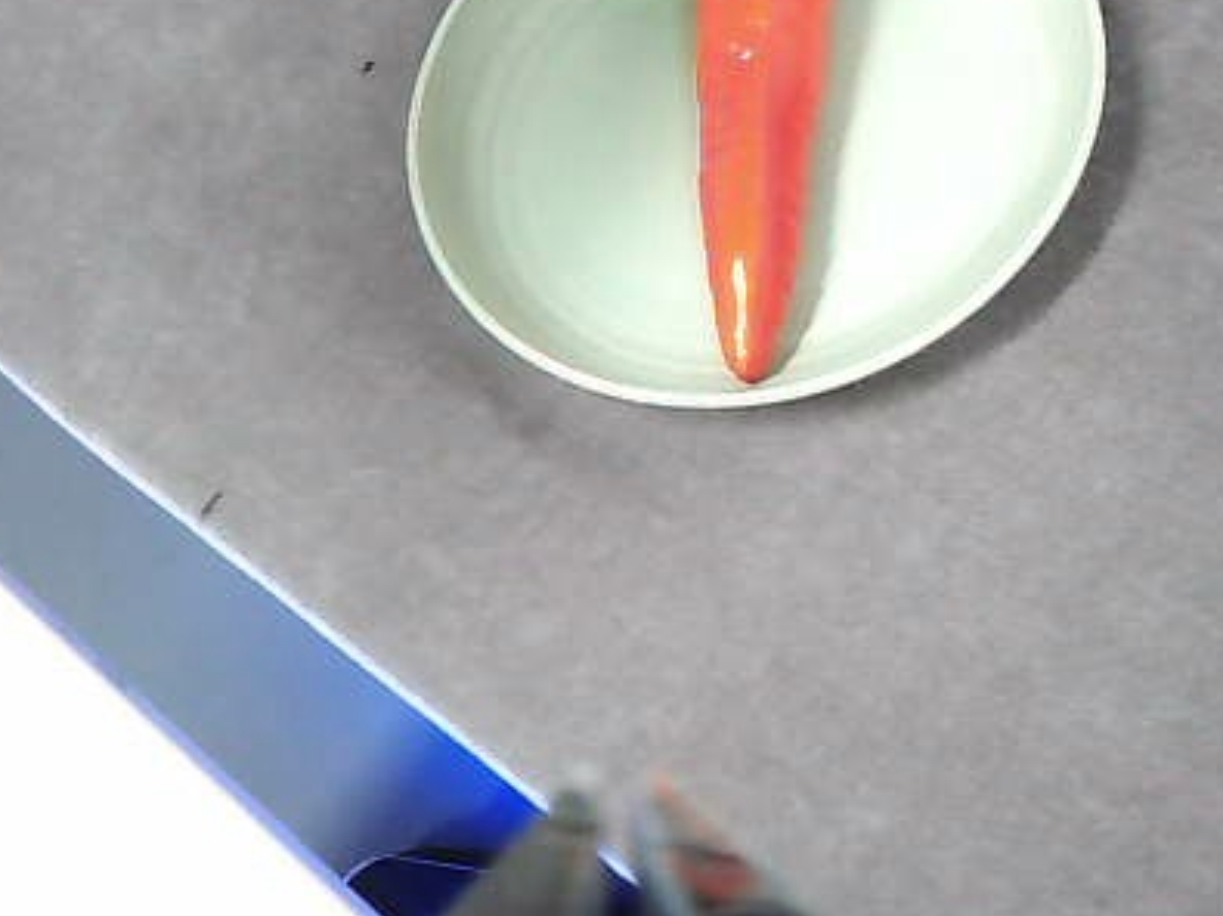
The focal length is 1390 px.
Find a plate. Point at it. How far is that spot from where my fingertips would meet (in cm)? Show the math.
Where the fingertips would meet: at (621, 812), depth ≈ 13.4 cm
Plate: at (552, 100), depth ≈ 44.2 cm
Forward = object depth − fingertip depth = 44.2 − 13.4 = 30.8 cm
Right of the fingertips ≈ -2.2 cm
Down from the fingertips ≈ -16.6 cm
Total distance = √(forward² + right² + down²) = √(30.8² + (-2.2)² + (-16.6)²) = 35.1 cm
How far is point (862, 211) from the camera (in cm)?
40.1
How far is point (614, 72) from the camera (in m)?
0.441
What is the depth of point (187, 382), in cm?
43.7
